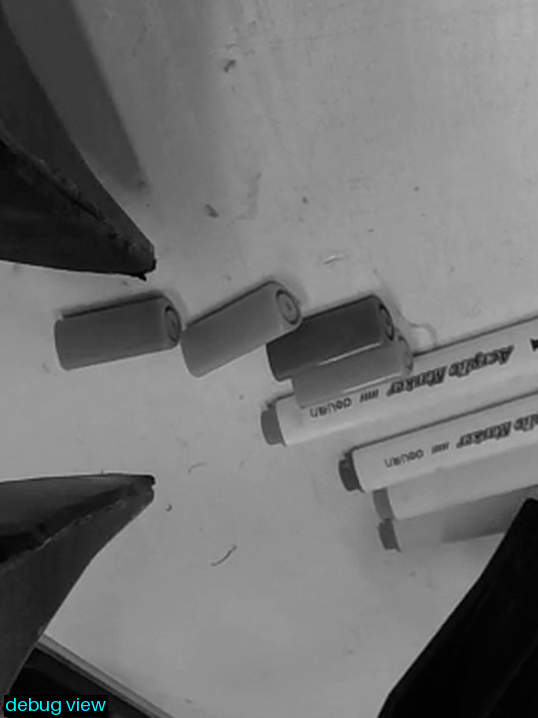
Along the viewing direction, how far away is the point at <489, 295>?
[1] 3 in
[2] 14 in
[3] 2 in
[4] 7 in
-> 4
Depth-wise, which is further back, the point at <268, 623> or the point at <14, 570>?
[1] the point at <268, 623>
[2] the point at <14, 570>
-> 1
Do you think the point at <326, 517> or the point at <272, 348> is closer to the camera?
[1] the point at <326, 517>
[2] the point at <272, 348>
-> 2
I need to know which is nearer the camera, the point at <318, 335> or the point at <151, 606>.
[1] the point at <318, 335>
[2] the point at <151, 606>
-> 1
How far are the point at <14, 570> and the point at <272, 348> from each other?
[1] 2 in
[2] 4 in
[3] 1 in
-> 2
